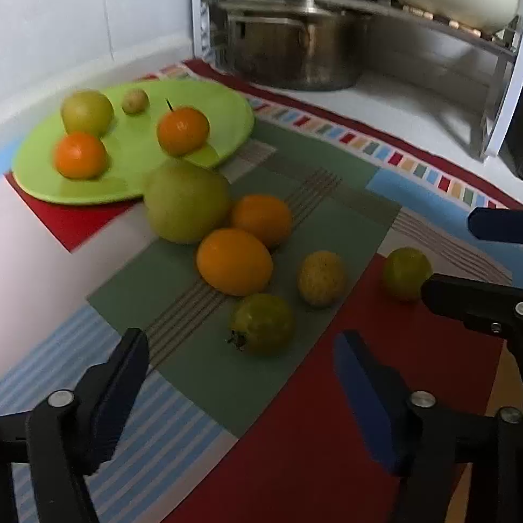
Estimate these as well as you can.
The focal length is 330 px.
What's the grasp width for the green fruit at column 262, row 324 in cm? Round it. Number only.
3

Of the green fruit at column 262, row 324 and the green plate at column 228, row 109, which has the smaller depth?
green fruit

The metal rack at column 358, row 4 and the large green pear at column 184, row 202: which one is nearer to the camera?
large green pear

